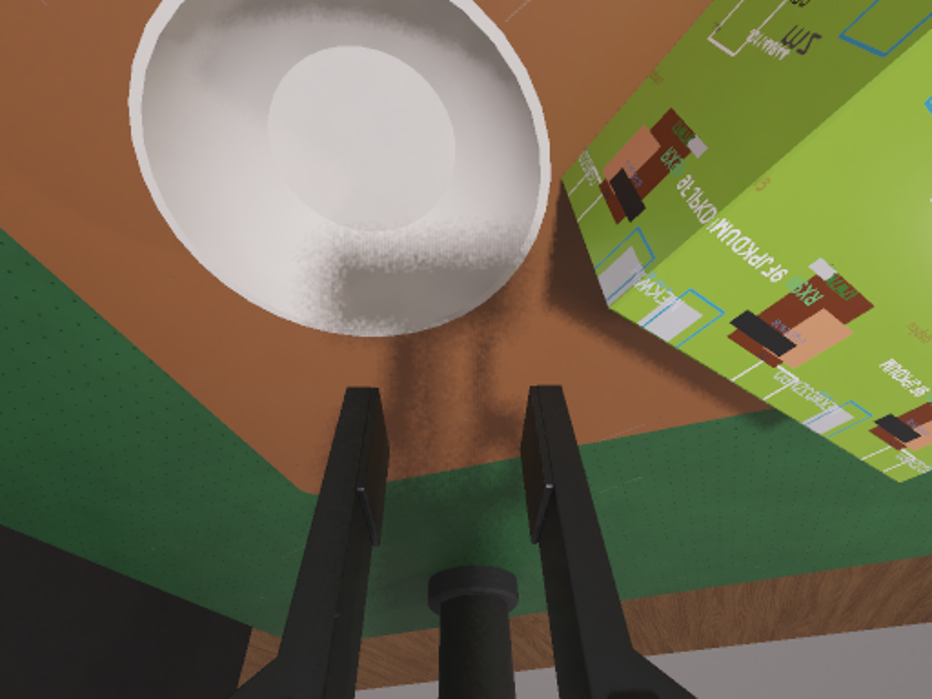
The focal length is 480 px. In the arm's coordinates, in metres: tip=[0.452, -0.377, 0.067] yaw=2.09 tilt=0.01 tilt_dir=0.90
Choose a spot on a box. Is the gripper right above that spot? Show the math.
Box: pixel (783, 213)
Spot straight below the gripper: (451, 186)
Offset right in the picture ≈ 0.075 m
Offset up in the picture ≈ 0.030 m (measured parallel to the ground, though from here the point appears below the landing spot)
Picture right, in the arm's axes = (cos(yaw), sin(yaw)) = (cos(2.09), sin(2.09)) = (-0.496, 0.868)
Picture up, in the arm's axes = (-sin(yaw), cos(yaw)) = (-0.868, -0.496)
Move = offset right · picture right + offset up · picture up = 0.075 · (-0.496, 0.868) + 0.030 · (-0.868, -0.496) = (-0.063, 0.050) m
Target = tip + move = (0.452, -0.377) + (-0.063, 0.050) = (0.389, -0.327) m
Length of the move = √((-0.063)² + 0.050²) = 0.080 m
Lined up (within 0.02 m)? 0.080 ≥ 0.02, so no
